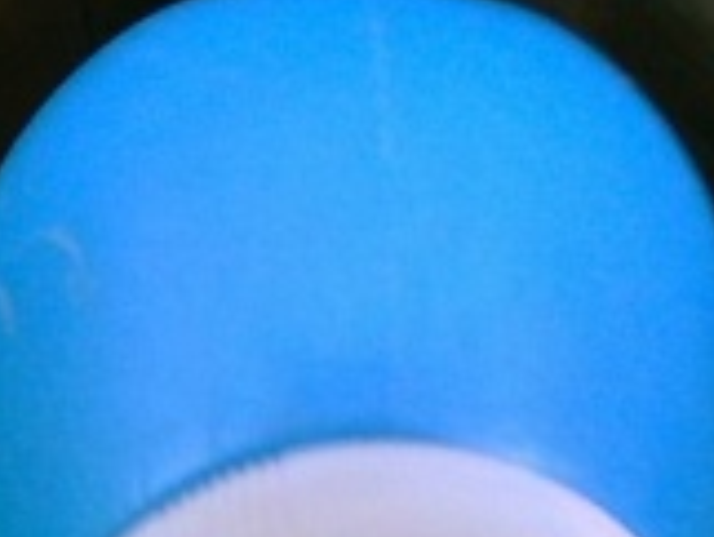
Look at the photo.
Q: So how far away from us is the blue bulb-shaped bottle at x=339, y=335 in this picture? In mm, please.
A: about 78 mm
Q: Camera distance of the spot at x=365, y=428? In mm, please.
A: about 77 mm
Q: Find the distance between the spot at x=117, y=19 and the camera. In mm, please.
A: about 197 mm
Q: please estimate depth for the spot at x=263, y=241
In mm, please.
A: about 80 mm
